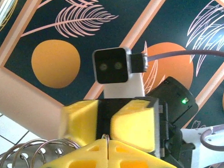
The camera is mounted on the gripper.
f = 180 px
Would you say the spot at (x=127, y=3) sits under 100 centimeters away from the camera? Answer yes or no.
yes
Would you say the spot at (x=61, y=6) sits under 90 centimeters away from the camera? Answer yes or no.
yes
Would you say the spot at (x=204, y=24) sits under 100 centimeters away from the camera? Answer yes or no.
yes
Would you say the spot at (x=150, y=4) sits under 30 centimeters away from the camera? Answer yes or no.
no
